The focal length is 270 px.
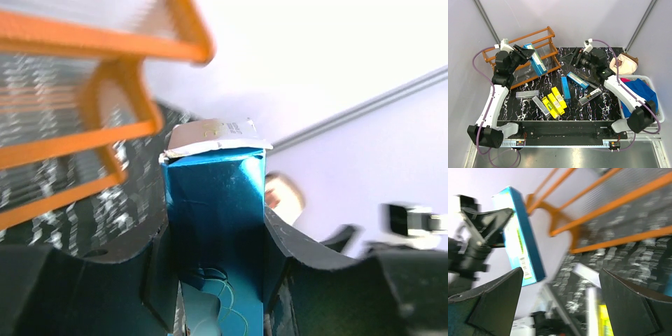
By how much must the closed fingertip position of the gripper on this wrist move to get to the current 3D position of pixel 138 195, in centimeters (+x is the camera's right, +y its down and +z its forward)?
(-17.3, 3.0, 40.5)

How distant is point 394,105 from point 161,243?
945 mm

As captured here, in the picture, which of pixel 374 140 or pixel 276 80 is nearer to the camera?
pixel 276 80

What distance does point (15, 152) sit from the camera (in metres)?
0.264

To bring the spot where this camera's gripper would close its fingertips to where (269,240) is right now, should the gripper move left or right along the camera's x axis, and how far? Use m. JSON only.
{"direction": "right", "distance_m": 0.018}

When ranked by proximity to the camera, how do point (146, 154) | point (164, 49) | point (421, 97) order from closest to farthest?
point (164, 49)
point (146, 154)
point (421, 97)

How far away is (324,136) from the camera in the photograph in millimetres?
953

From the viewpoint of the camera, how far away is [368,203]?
83.2 cm

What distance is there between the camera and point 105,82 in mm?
446

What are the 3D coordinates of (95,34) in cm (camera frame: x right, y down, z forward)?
(-10.4, -10.9, 21.7)

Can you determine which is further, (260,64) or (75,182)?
(260,64)

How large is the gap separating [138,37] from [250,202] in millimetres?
230

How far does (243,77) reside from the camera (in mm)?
670

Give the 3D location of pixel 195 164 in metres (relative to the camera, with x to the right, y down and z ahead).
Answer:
(-0.010, -0.002, 0.093)

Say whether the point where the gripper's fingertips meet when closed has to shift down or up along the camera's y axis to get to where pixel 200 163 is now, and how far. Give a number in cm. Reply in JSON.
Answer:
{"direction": "up", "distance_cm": 2.2}

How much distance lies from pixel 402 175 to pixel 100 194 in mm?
798

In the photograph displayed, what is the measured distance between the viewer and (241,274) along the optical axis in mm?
109

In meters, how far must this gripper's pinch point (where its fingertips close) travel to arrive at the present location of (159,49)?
0.203

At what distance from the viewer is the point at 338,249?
1.158ft

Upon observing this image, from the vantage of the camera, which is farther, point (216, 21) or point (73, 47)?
point (216, 21)

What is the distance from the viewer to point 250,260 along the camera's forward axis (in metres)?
0.107

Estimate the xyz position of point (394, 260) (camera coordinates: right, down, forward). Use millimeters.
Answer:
(21, 11, 34)

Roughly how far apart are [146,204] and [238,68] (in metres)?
0.373

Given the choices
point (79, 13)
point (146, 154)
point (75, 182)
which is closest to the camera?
point (79, 13)

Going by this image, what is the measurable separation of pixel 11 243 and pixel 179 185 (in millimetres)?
396

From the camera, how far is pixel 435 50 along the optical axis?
68.2cm

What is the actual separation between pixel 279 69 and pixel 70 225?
1.825 feet
